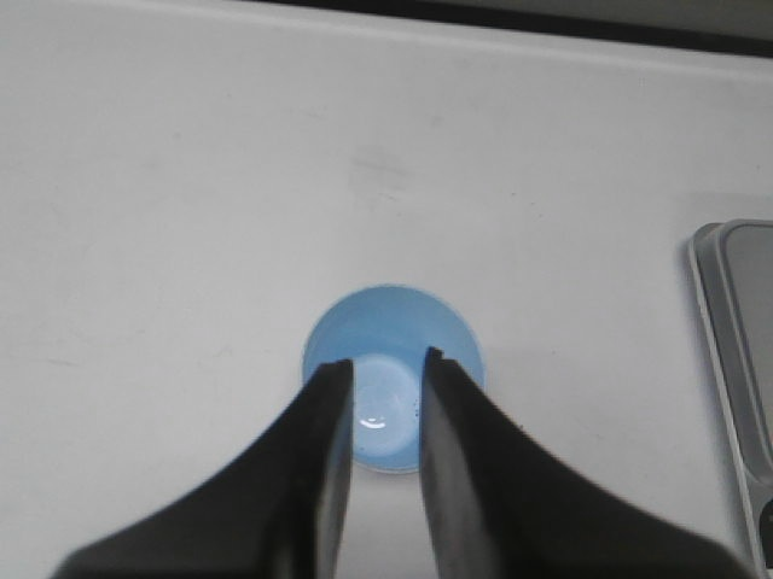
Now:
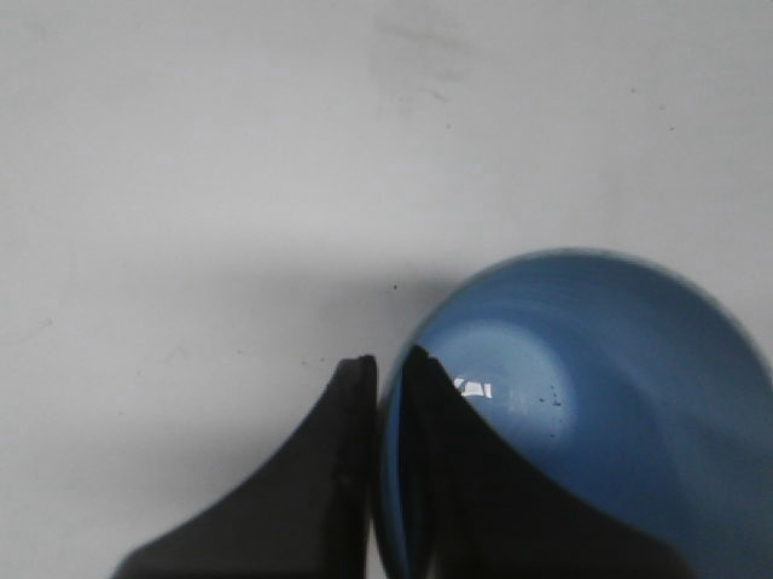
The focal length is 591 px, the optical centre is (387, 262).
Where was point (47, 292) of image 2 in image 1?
[142, 313]
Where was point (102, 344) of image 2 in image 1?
[173, 345]
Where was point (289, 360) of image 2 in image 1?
[295, 357]
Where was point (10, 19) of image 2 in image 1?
[134, 158]
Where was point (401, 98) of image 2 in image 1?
[368, 199]
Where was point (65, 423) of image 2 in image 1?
[145, 397]
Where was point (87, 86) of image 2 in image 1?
[177, 194]
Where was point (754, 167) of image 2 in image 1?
[596, 239]
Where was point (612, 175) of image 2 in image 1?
[504, 243]
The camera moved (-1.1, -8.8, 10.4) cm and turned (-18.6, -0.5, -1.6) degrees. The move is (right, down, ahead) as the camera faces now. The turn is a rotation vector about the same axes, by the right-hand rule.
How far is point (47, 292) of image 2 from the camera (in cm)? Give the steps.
Same point in image 1: (142, 313)
Lens distortion: small
Corrected for the turn = (142, 313) rotated by (18.6, 0.5, 1.6) degrees = (143, 111)
Shift in y = 111 - 292 = -181 px
Pixels from centre = 111 - 262 = -151 px
Depth = (focal length * move down - pixels from centre * move ahead) / shift = (591 * (-8.8) - (-151) * 10.4) / (-181) = (-5200.8 - (-1570.4)) / (-181) = -3630.4 / (-181) = 20.1 cm
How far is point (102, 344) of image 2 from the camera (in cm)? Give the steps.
Same point in image 1: (173, 345)
Lens distortion: small
Corrected for the turn = (173, 345) rotated by (18.6, 0.5, 1.6) degrees = (177, 145)
Shift in y = 145 - 344 = -199 px
Pixels from centre = 145 - 262 = -117 px
Depth = (focal length * move down - pixels from centre * move ahead) / shift = (591 * (-8.8) - (-117) * 10.4) / (-199) = (-5200.8 - (-1216.8)) / (-199) = -3984 / (-199) = 20.0 cm
